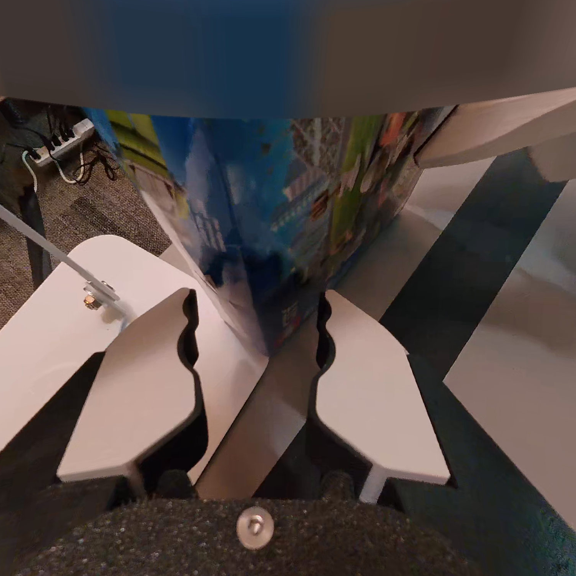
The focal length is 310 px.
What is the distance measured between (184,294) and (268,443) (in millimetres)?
107

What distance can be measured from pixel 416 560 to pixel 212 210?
0.242 feet

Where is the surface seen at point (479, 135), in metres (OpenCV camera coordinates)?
(0.067, -0.053, 0.121)

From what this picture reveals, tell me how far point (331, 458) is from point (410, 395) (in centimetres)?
2.6

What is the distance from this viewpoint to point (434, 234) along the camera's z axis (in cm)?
22.6

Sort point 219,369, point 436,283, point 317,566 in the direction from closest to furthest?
1. point 317,566
2. point 219,369
3. point 436,283

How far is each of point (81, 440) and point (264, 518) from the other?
42mm

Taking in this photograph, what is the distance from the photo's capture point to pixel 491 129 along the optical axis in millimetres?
119

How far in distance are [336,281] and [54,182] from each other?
4.602 ft

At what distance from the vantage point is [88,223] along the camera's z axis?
1085 mm

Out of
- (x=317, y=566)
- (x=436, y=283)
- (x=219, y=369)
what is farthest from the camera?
(x=436, y=283)

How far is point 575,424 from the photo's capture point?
17.6cm

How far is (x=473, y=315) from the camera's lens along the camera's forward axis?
0.20 m

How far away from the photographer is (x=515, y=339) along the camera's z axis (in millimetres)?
196

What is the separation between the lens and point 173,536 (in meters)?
0.04

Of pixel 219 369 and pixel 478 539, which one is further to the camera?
pixel 219 369

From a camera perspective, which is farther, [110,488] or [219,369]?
[219,369]

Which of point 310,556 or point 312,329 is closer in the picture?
point 310,556

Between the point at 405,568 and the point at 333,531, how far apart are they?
11 millimetres

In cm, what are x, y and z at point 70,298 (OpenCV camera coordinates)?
(-15.0, 0.7, 20.0)

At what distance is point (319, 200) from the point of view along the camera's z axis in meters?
0.10

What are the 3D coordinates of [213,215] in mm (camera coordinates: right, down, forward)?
(-18, -17, 74)

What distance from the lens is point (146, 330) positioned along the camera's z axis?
94mm
